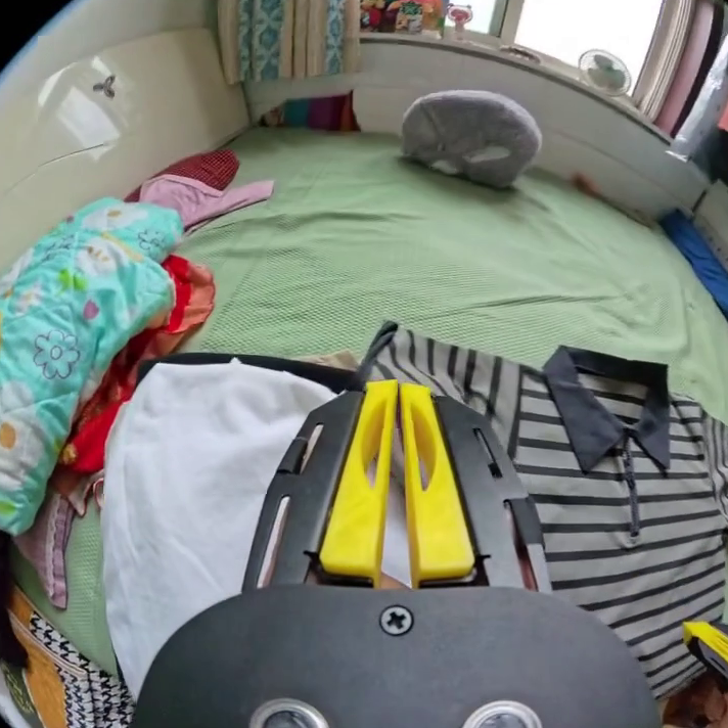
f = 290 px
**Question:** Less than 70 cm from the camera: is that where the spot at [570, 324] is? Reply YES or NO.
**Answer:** YES

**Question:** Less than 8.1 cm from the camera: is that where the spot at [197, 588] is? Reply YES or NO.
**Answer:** NO

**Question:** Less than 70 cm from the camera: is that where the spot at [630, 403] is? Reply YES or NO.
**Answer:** YES

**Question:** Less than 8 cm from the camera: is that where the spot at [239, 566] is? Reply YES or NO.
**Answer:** NO

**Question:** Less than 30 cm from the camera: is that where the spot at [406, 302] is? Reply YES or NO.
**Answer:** NO

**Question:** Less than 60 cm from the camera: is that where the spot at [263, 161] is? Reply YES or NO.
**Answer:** NO

